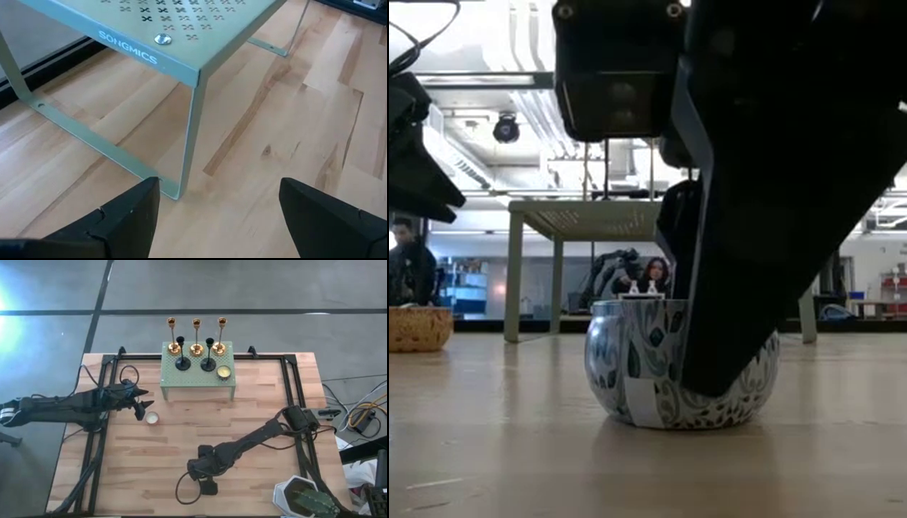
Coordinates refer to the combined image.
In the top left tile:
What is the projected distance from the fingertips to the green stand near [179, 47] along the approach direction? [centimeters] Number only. 4.5
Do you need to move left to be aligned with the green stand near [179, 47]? yes
